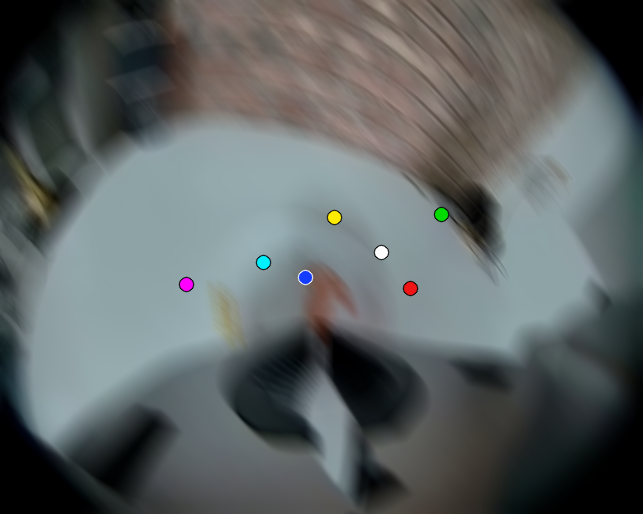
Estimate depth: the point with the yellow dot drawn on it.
0.187 meters

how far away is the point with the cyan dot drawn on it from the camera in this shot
0.121 meters

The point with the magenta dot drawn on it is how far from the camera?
0.093 meters

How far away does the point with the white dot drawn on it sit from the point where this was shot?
0.186 meters

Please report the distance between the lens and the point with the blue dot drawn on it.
0.129 meters

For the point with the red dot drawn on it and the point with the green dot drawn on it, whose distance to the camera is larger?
the point with the green dot drawn on it

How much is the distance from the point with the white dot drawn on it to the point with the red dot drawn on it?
0.060 meters

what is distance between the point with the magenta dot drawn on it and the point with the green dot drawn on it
0.582 meters

